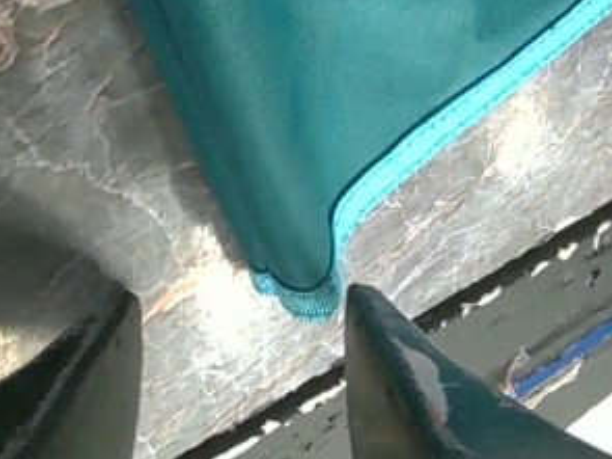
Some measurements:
Along the viewing direction, how far away is point column 11, row 329 (mm)? Answer: 135
Tell me the distance from the viewpoint to point column 179, row 354. (in mm) Answer: 168
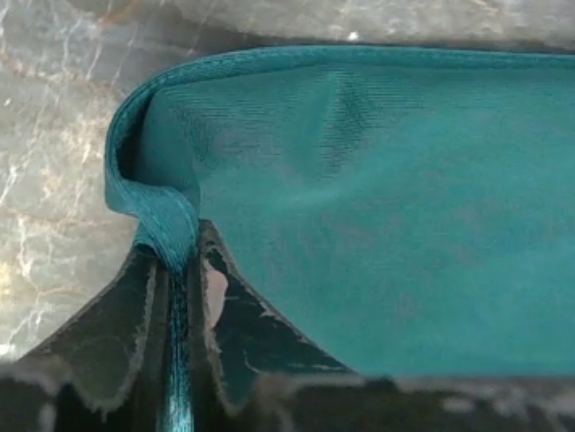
Along the viewing direction, how far away is point column 99, row 101 (mm)? Answer: 156
Tell me the distance from the viewpoint to point column 141, row 55. (in mm) Answer: 151
